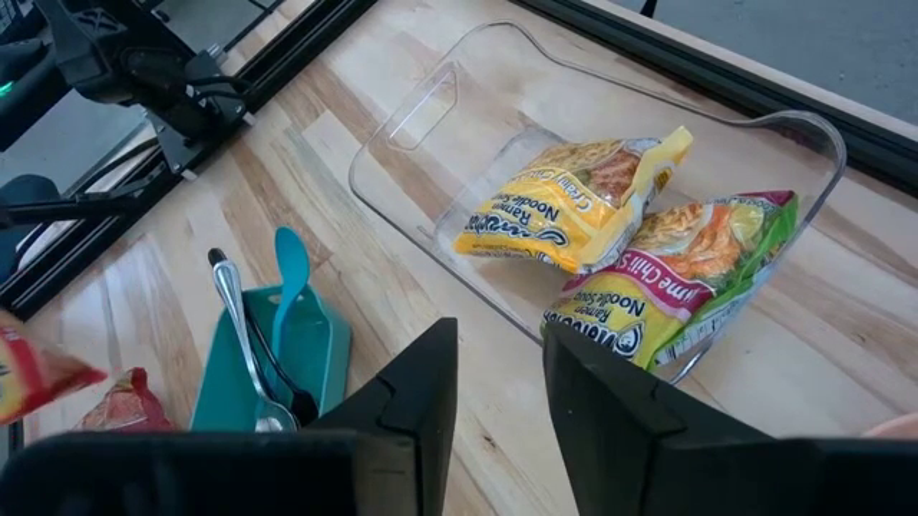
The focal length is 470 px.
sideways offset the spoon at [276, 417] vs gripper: 6.2 inches to the left
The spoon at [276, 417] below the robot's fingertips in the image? Yes
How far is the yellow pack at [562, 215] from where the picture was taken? 11.0 inches
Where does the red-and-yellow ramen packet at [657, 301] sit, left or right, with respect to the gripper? Right
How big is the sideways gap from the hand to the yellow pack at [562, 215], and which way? 2.0 inches to the right
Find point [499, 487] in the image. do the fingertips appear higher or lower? Higher
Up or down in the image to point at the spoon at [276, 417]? Down
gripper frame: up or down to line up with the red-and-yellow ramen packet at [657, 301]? Down
